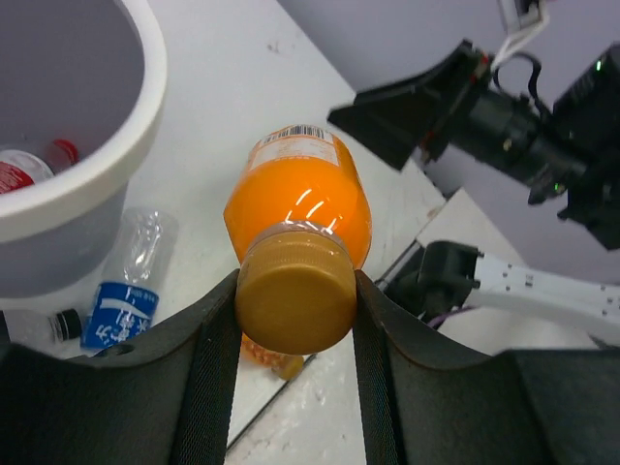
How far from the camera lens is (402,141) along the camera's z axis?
304 mm

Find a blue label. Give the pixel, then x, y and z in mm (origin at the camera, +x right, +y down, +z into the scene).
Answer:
(121,310), at (-199, 77, 383)

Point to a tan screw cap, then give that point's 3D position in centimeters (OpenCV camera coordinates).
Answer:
(296, 298), at (-0.6, 2.0, 11.9)

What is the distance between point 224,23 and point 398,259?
52.2cm

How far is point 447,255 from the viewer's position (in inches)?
19.83

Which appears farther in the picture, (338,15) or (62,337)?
(338,15)

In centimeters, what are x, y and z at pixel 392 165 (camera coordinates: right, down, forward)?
(6.4, -5.9, 31.7)

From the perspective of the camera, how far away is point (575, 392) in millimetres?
31

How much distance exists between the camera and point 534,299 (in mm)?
467

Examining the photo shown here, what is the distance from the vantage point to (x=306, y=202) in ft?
0.482

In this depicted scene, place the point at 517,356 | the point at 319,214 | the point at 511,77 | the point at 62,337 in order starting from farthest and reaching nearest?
1. the point at 511,77
2. the point at 62,337
3. the point at 319,214
4. the point at 517,356

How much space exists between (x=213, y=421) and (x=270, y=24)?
2.554 feet

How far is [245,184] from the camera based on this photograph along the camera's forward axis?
0.514 feet

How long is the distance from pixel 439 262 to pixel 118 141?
407mm

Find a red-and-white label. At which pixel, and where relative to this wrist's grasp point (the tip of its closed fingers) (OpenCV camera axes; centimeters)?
(19,174), offset (-26.7, -8.1, 19.9)

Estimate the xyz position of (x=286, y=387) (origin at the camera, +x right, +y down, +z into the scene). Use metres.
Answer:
(-0.039, 0.196, 0.488)

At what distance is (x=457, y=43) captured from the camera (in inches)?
25.29

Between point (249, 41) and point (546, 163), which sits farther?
point (249, 41)

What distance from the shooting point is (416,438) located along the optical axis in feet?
0.197

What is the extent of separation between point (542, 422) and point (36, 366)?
50 mm
